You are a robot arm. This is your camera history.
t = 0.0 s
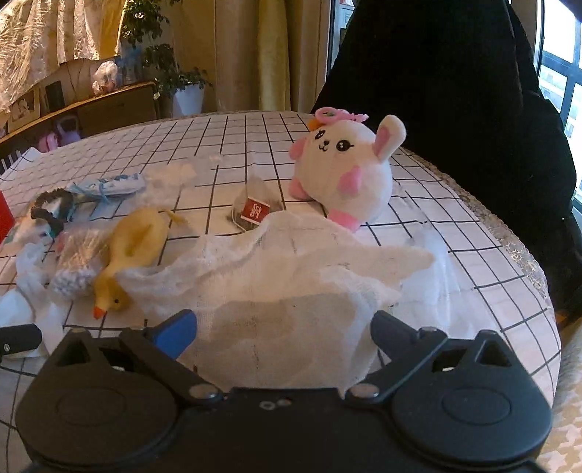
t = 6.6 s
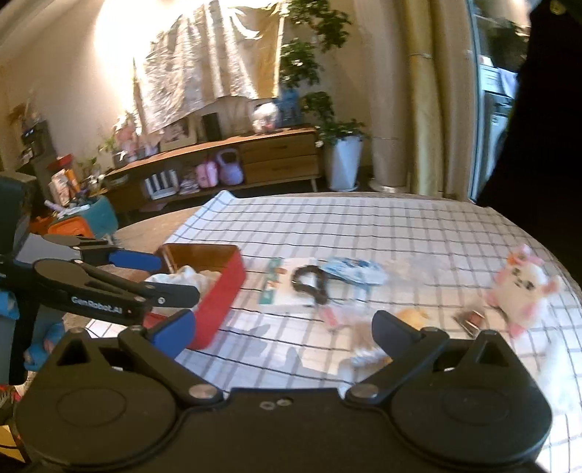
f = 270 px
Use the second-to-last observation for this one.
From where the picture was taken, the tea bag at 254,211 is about 0.231 metres away.
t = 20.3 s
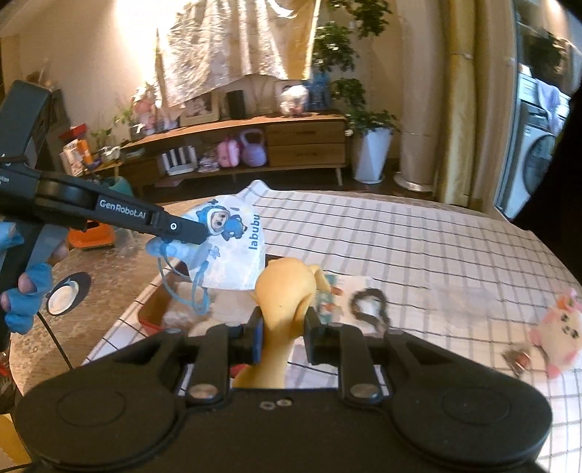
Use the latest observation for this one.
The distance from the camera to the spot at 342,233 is 0.570 metres.
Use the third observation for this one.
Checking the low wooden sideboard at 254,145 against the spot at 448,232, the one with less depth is the spot at 448,232.
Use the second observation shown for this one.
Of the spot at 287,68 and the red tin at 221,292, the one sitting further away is the spot at 287,68.
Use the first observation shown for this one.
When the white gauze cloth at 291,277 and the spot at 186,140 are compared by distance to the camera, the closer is the white gauze cloth at 291,277.
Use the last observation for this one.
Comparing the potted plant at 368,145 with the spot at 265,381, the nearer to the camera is the spot at 265,381.
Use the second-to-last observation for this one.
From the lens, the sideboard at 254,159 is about 1.796 metres away.
